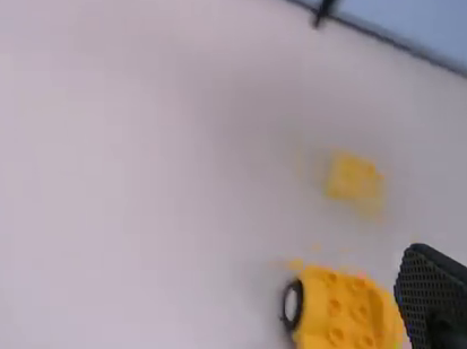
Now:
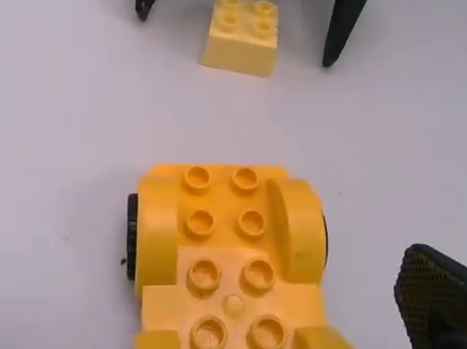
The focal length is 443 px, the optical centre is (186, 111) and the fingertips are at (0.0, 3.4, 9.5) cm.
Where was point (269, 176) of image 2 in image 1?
[371, 287]
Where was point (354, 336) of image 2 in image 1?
out of view
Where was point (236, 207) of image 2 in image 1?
[353, 301]
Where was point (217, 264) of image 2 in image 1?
[343, 332]
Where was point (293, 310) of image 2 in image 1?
out of view
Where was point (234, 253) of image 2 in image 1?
[352, 327]
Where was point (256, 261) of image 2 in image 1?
[364, 335]
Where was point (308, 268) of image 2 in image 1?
[393, 345]
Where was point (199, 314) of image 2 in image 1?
out of view
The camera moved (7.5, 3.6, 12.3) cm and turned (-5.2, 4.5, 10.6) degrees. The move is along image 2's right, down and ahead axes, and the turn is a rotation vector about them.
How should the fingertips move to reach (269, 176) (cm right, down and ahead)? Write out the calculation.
In image 1: (371, 287)
Lens distortion: small
Without the rotation = (371, 287) rotated by (5.2, -4.5, -10.6) degrees = (351, 206)
Shift in x = 351 - 269 = 82 px
Pixels from centre = 351 - 186 = 165 px
Depth = (focal length × move right - pixels from centre × move ahead) / shift = (443 × 7.5 - 165 × 12.3) / 82 = (3322.5 - 2029.5) / 82 = 1293 / 82 = 15.8 cm
Right of the camera = (x - centre x) × depth / focal length = (269 - 186) × 15.8 / 443 = 3.0 cm
Down from the camera = (y - centre y) × depth / focal length = (176 - 111) × 15.8 / 443 = 2.3 cm
Offset = (right, down, depth) - fingertips = (3.0, 2.3, 15.8) - (0.0, 3.4, 9.5) = (3.0, -1.1, 6.3) cm
If I closed now, would that point be between the fingertips? no
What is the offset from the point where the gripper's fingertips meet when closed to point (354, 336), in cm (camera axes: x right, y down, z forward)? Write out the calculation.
In image 1: out of view, so can't triangulate
Depth by eye ≈ 14.2 cm
Right of the camera = (x - centre x) × depth / focal length = (354 - 186) × 14.2 / 443 = 5.4 cm
Down from the camera = (y - centre y) × depth / focal length = (336 - 111) × 14.2 / 443 = 7.2 cm
Offset = (right, down, depth) - fingertips = (5.4, 7.2, 14.2) - (0.0, 3.4, 9.5) = (5.4, 3.8, 4.7) cm
If I closed now, would that point be between the fingertips? no
